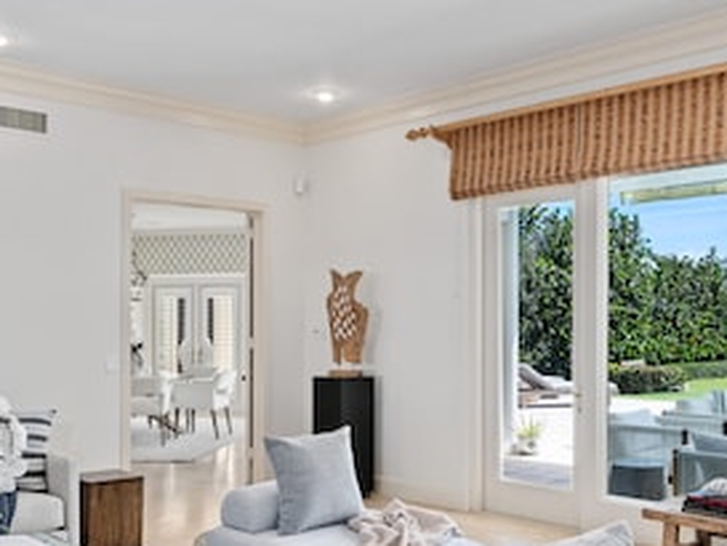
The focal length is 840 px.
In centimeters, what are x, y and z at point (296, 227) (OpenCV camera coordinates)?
(-54, -35, 683)

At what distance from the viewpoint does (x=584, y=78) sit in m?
5.17

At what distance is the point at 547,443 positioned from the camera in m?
5.42

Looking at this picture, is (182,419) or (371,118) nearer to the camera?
(371,118)

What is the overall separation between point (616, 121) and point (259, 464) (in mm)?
3605

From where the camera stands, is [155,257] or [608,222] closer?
[608,222]

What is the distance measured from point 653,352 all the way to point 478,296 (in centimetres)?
123

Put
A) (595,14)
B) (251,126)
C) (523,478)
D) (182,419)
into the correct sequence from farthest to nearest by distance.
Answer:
1. (182,419)
2. (251,126)
3. (523,478)
4. (595,14)

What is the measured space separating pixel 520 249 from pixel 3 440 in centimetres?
375

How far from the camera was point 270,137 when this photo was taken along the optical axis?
21.9ft

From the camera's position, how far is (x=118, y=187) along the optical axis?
5778mm

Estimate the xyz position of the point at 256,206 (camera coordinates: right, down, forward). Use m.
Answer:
(-0.83, -0.50, 6.55)

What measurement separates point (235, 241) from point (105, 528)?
23.7ft

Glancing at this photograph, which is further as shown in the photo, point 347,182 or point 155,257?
point 155,257

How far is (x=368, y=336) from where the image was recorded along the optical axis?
632 cm

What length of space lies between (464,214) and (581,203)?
2.76 feet

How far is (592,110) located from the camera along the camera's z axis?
5.06 m

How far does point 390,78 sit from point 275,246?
1.73 m

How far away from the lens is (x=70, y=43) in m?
4.92

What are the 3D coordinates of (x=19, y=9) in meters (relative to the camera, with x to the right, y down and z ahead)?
(-1.76, -1.34, 4.40)

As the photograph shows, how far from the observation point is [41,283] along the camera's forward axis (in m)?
5.35

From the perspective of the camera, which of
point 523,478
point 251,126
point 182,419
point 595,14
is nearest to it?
point 595,14

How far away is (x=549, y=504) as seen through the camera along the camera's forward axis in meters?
5.30
